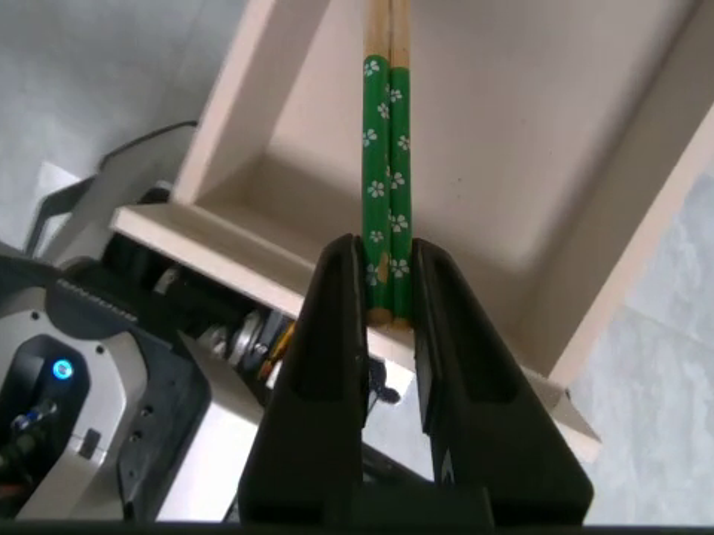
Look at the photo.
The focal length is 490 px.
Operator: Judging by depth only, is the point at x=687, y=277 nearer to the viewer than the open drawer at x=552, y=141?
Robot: no
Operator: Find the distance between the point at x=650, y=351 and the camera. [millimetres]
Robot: 848 mm or so.
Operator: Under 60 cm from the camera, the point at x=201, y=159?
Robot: yes
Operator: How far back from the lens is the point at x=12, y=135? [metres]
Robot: Roughly 0.919 m.
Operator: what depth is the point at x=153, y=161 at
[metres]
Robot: Somewhere near 0.683 m.
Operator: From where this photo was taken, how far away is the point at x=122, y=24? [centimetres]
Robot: Depth: 84.6 cm.
